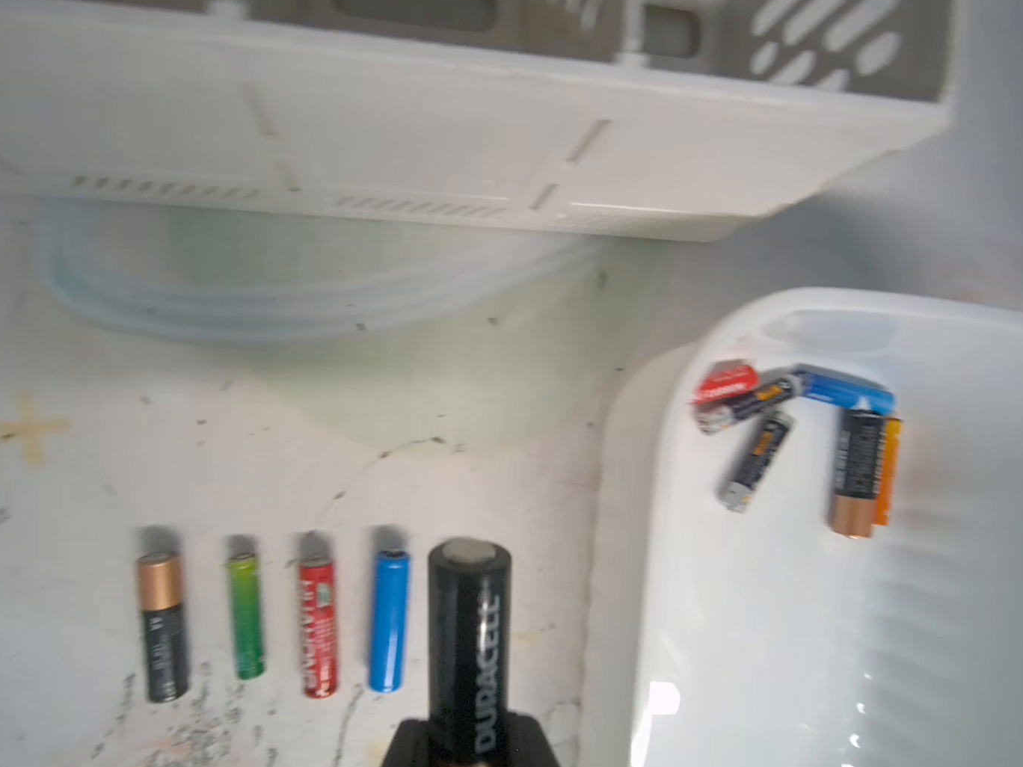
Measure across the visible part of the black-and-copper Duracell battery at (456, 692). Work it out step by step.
Actual size ≈ 1.3 cm
Edges: (429, 692), (505, 692)
Apparent size = 505 - 429 = 76 px
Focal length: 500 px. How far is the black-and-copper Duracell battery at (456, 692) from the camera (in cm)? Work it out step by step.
Depth = focal length · actual size / apparent size = 500 · 1.3 / 76 = 8.6 cm
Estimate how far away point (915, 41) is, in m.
0.125
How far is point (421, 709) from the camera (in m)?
0.204
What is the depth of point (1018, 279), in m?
0.225
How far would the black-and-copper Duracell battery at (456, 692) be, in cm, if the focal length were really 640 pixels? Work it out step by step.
Depth = focal length · actual size / apparent size = 640 · 1.3 / 76 = 10.9 cm
